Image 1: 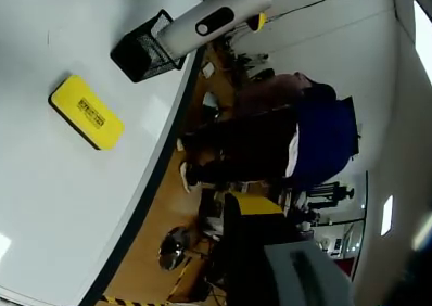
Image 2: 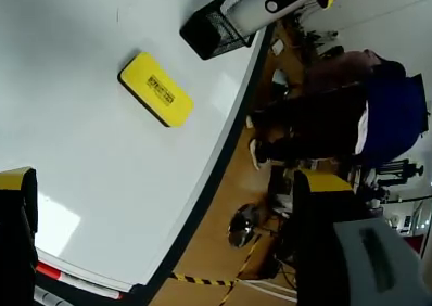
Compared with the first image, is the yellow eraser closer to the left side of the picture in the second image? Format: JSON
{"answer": "no"}
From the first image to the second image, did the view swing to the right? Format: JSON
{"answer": "no"}
